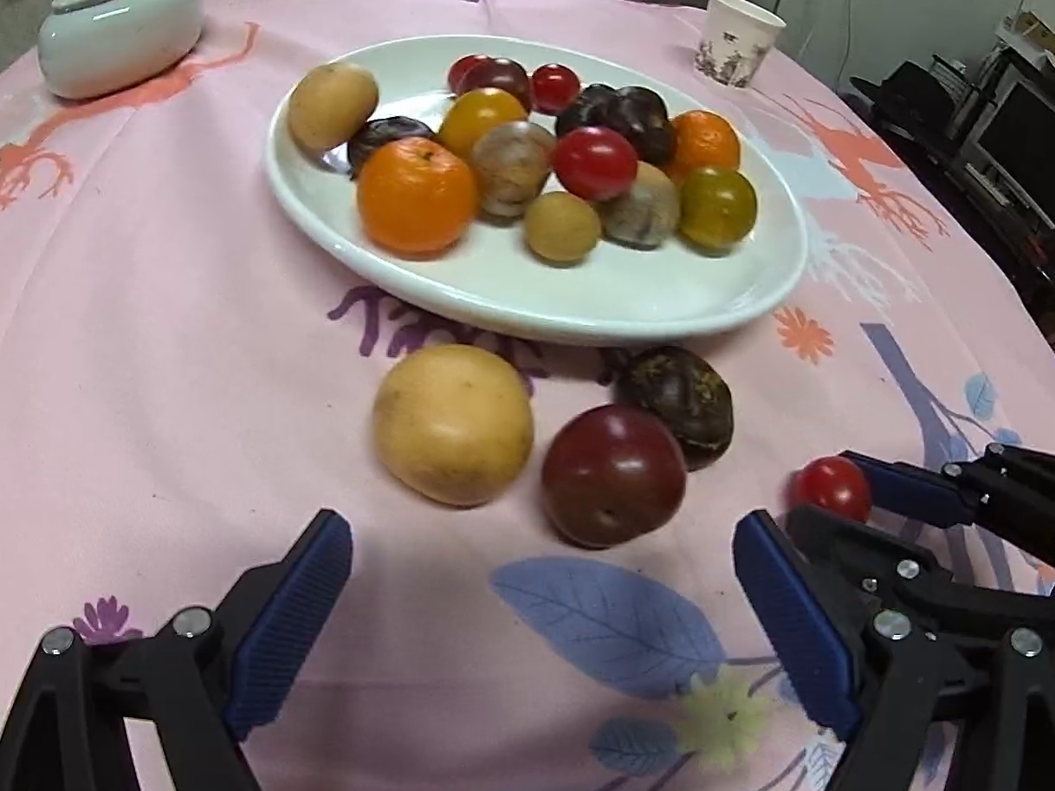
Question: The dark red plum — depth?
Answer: 130mm.

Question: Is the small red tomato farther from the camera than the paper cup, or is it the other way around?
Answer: The paper cup.

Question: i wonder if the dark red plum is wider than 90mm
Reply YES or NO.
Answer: NO.

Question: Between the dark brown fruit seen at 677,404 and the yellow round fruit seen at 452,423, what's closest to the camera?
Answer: The yellow round fruit.

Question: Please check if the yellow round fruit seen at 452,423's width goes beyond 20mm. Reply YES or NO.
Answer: YES.

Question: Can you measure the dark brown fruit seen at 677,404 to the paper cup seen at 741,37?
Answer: 374mm.

